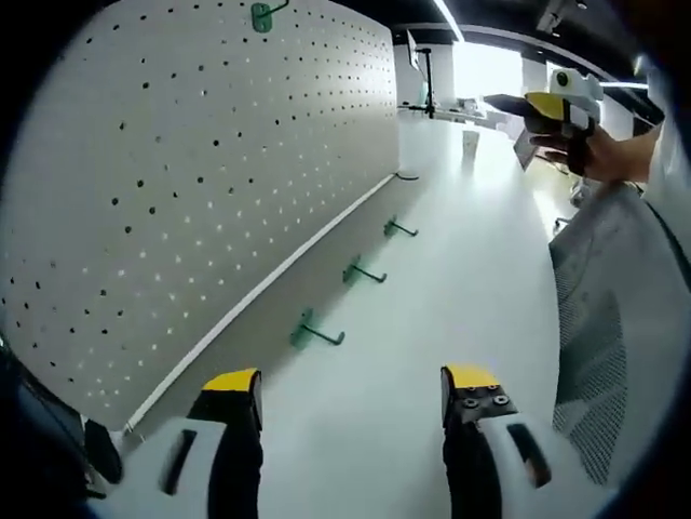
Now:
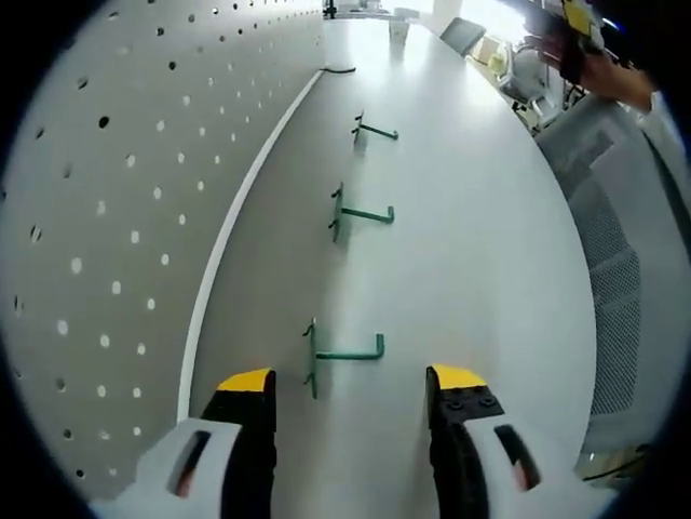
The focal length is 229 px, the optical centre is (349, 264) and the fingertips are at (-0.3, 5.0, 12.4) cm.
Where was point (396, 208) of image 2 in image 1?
[391, 276]
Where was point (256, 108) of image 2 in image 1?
[330, 197]
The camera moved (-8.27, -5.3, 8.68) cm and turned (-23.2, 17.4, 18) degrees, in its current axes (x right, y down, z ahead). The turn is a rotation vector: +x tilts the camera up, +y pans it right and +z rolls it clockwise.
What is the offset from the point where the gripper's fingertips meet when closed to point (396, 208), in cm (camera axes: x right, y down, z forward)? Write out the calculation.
In image 1: (391, 276)
Lens distortion: small
With the camera's turn undone = (391, 276) rotated by (23.2, -17.4, -18) degrees = (308, 178)
Shift in x = 308 - 396 = -88 px
Pixels from centre = 308 - 349 = -41 px
Depth = (focal length × move right - pixels from centre × move ahead) / shift = (229 × (-8.27) - (-41) × 8.68) / (-88) = (-1893.83 - (-355.88)) / (-88) = -1537.95 / (-88) = 17.5 cm
Right of the camera ≈ 3.7 cm
Down from the camera ≈ -4.4 cm
From the fingertips = (right, down, depth) - fingertips = (3.7, -4.4, 17.5) - (-0.3, 5.0, 12.4) = (4.0, -9.4, 5.1) cm
Would closing now pinch that exact spot? no
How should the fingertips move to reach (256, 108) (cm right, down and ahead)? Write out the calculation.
In image 1: (330, 197)
Lens distortion: too large to triangulate
Depth ≈ 15.4 cm
Right of the camera ≈ -8.1 cm
Down from the camera ≈ -13.6 cm
From the fingertips = (right, down, depth) - fingertips = (-8.1, -13.6, 15.4) - (-0.3, 5.0, 12.4) = (-7.8, -18.6, 3.0) cm
Would closing now pinch that exact spot? no
